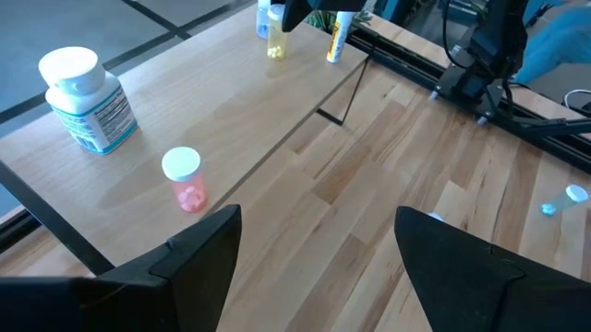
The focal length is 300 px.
Input: In the wrist camera image, what side-to-side and up-down translation aligns the tool tip with the large white labelled bottle @ [85, 95]? [millimeters]
Output: left by 176, then up by 30
Input: What's the spacing between the jaw tips and the pink vial? [millimeters]
Output: 140
Input: Along the gripper's forward direction, how far do the fingertips have left to the large white labelled bottle @ [85, 95]? [millimeters]
Output: 139
